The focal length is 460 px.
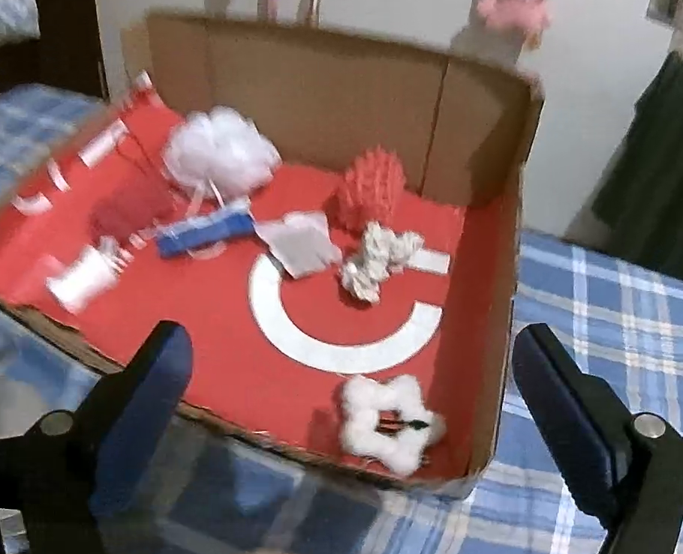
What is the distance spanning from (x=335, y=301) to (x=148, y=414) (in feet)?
0.799

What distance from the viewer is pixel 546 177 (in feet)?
4.087

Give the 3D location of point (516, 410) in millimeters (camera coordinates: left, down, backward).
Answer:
(-111, 90, -277)

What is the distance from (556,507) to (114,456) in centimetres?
25.5

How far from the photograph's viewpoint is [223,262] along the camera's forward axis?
0.341 metres

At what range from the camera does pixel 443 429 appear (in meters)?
0.256

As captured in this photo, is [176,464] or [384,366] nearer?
[176,464]

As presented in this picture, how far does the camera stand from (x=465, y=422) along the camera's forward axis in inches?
9.59

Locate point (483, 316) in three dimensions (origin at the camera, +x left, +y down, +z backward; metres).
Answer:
(-0.092, 0.028, -0.293)

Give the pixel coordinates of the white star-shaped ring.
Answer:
(390,423)

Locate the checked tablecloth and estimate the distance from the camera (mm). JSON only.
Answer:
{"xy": [616, 326], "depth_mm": 326}

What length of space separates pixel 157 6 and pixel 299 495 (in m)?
1.556

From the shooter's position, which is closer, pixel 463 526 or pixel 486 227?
pixel 463 526

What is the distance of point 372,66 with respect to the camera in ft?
1.107

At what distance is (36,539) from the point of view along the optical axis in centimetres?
4.8

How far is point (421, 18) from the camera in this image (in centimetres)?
104.6

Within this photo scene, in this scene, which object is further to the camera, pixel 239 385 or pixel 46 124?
pixel 46 124

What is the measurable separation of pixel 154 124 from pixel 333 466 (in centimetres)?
35.0

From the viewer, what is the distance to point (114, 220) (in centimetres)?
32.8
